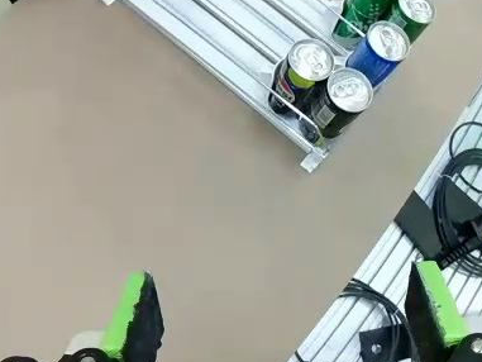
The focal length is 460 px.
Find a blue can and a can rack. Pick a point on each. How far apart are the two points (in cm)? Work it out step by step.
Blue can: pixel (385, 47), depth ≈ 48.0 cm
Can rack: pixel (233, 6), depth ≈ 62.7 cm
Offset across the image ≈ 19.5 cm
Depth offset = 62.7 - 48.0 = 14.7 cm
Straight-line distance = √(offset across the image² + depth offset²) = √(19.5² + 14.7²) = 24.4 cm
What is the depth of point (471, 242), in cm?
69.7
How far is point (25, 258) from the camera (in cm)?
48.0
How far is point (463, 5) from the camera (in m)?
0.723
